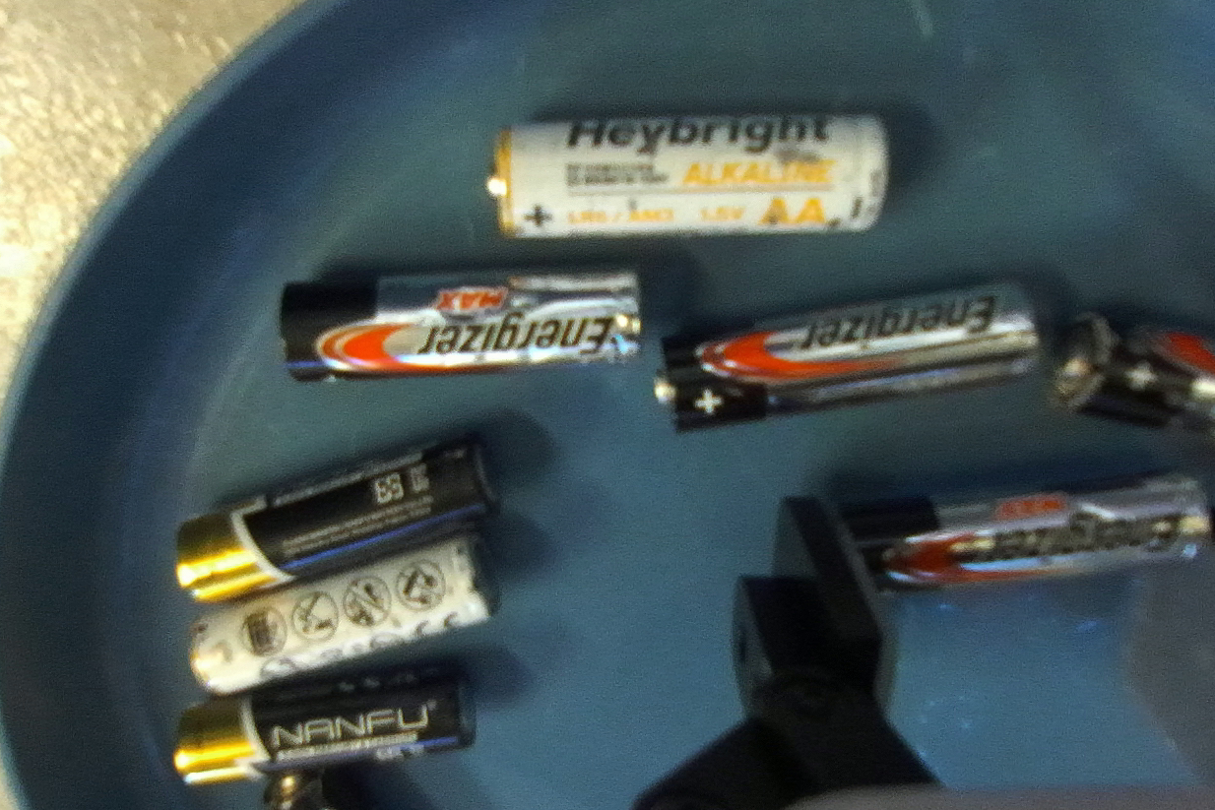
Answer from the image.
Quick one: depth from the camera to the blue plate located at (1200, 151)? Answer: Maybe 13.8 cm.
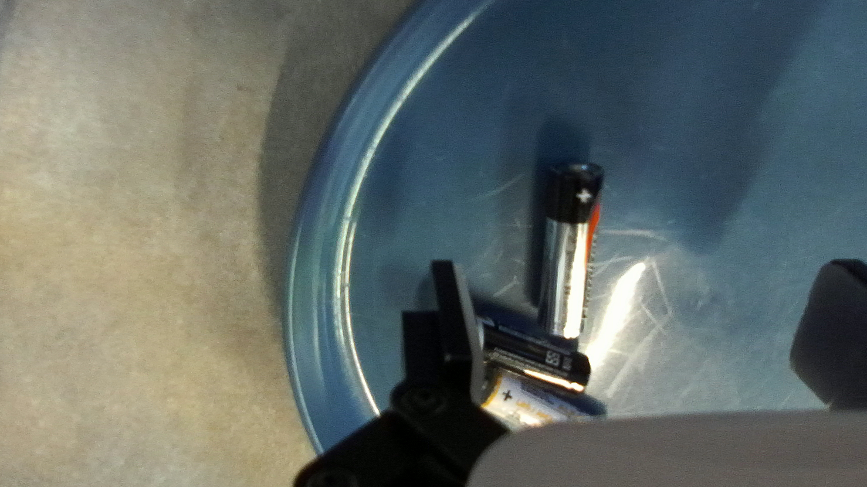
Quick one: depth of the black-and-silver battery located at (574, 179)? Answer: Maybe 16.3 cm.
